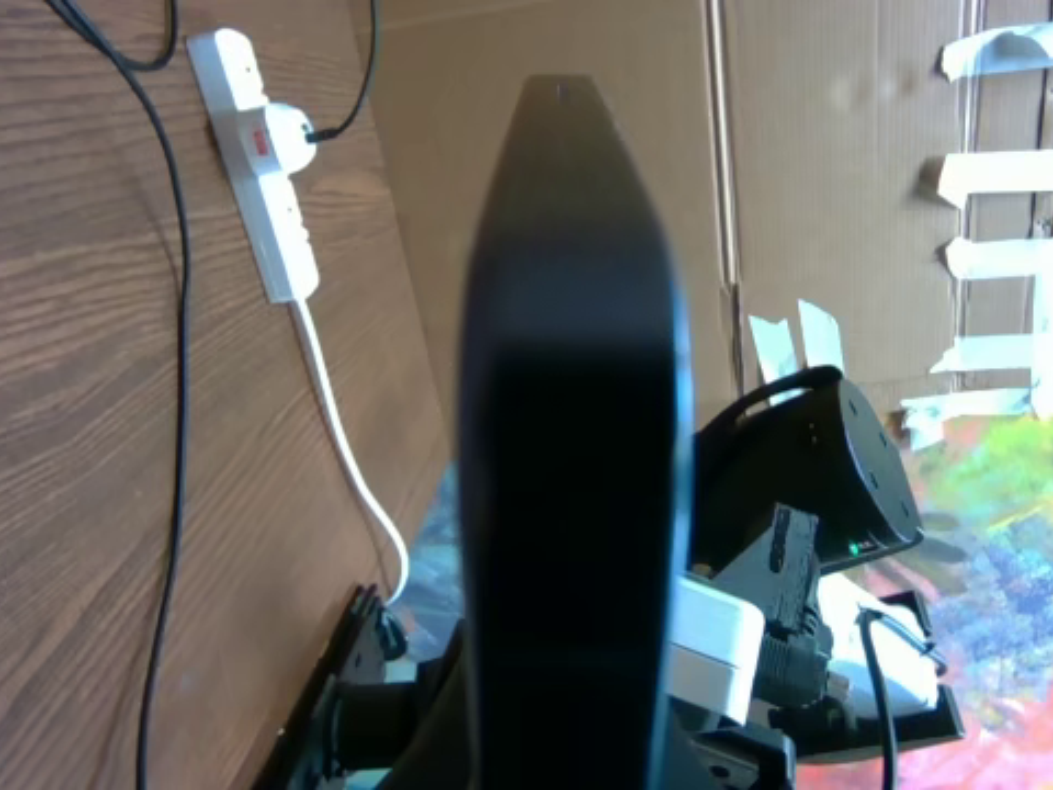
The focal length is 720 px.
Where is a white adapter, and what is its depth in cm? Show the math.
Pixel: (257, 128)
Endpoints: (229, 174), (315, 146)
Apparent size = √((315 − 229)² + (174 − 146)²) = 90 px
Physical size ≈ 6.7 cm
Distance from the camera = focal length × physical size ÷ apparent size = 720 × 6.7 ÷ 90 = 53.6 cm
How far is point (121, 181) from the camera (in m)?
0.426
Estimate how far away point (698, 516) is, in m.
0.239
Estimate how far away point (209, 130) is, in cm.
52.6
